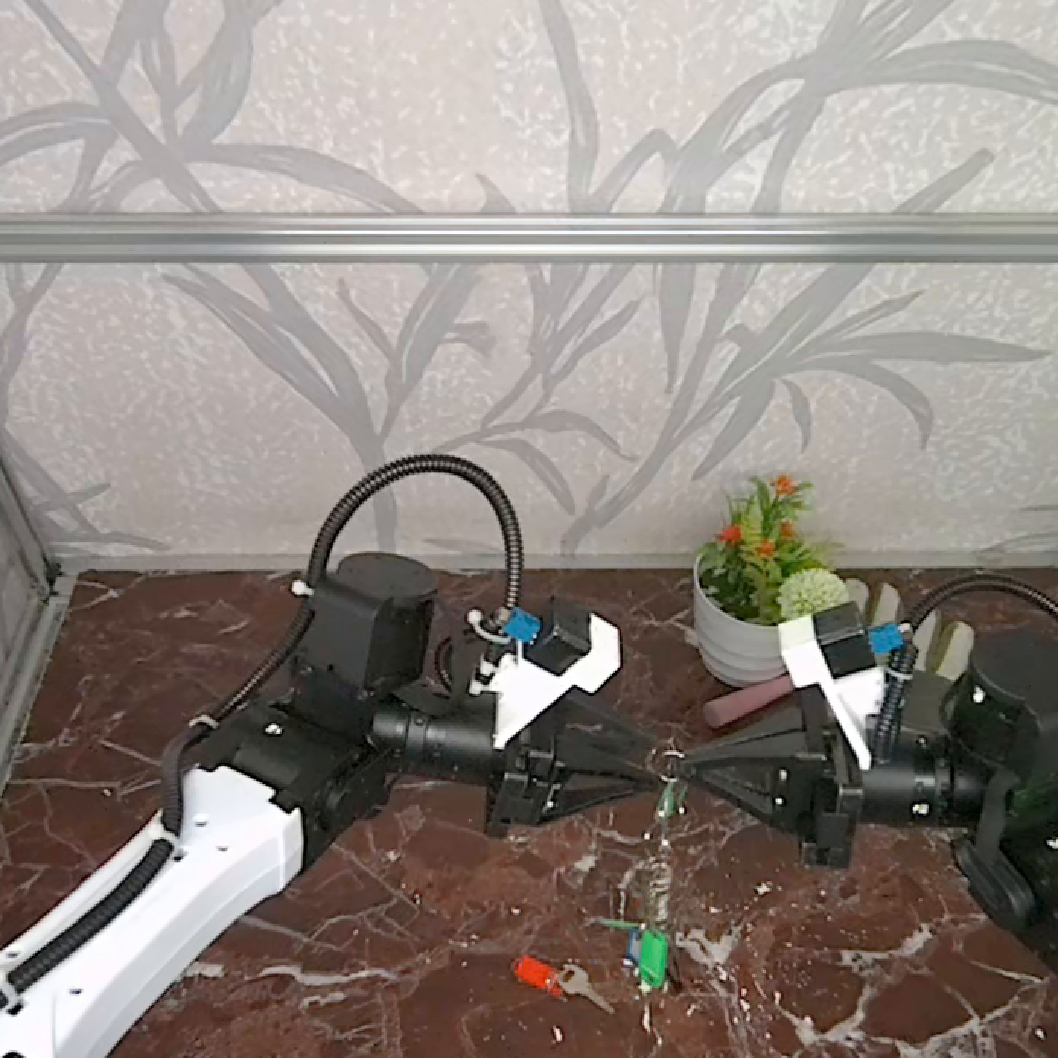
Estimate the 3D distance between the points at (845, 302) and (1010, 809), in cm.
60.8
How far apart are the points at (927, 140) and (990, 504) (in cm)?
43.7
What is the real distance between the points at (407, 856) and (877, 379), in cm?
65.6
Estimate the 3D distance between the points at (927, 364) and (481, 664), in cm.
70.7
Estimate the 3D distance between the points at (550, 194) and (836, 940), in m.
0.688
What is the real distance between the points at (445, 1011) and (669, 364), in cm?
64.3
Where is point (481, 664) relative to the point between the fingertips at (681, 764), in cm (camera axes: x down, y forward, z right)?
-6.2, -6.6, -12.0
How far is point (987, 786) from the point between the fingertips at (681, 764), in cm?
17.6
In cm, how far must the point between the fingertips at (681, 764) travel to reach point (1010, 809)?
18.7
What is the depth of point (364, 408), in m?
1.131
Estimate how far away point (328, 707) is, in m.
0.624
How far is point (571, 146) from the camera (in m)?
0.937
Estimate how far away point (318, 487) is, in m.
1.211
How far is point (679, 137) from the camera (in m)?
0.932
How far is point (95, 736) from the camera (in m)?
1.095
